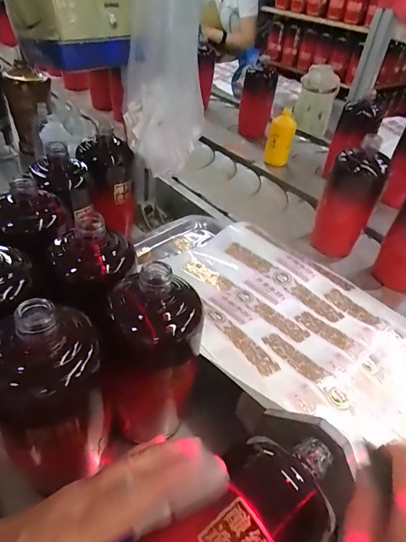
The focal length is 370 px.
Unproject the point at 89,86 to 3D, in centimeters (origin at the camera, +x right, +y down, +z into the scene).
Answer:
(-31.1, -50.6, 100.4)

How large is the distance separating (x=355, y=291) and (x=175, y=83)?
36.4cm

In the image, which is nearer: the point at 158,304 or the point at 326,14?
the point at 158,304

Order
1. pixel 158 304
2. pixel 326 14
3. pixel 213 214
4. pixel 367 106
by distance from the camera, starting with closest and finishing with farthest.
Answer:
pixel 158 304, pixel 213 214, pixel 367 106, pixel 326 14

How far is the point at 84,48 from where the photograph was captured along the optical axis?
15.99 inches

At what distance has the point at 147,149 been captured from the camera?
0.495 metres

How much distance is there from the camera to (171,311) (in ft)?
0.918

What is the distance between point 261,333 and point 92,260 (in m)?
0.209

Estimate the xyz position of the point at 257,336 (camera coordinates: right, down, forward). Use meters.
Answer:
(0.062, 0.074, 0.411)

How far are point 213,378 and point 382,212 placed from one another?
1.644ft

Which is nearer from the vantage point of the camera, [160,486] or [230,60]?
[160,486]

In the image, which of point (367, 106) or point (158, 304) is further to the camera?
point (367, 106)

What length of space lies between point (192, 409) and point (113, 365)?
131 mm

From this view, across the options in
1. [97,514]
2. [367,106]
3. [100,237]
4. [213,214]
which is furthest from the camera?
[367,106]

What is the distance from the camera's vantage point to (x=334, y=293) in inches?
19.32

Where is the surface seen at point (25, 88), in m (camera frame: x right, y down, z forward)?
(-0.348, -0.357, 0.715)

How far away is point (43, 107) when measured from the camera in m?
0.710

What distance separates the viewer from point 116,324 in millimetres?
284

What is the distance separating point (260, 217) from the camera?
0.687 m

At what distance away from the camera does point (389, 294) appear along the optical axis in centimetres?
55.1

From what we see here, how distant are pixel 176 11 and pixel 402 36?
0.702 m

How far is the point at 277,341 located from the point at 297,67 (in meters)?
1.493

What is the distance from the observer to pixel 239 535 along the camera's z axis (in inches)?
7.86
